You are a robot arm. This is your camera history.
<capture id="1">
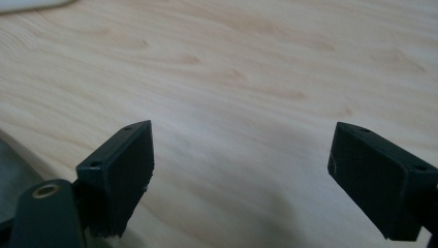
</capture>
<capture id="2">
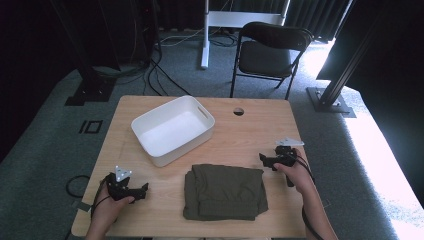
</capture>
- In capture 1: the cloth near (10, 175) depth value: 0.132 meters
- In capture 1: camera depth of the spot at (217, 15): 0.200 meters
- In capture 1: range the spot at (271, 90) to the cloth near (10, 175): 0.172 meters
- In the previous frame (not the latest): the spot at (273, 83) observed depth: 0.163 meters
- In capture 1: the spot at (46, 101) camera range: 0.159 meters
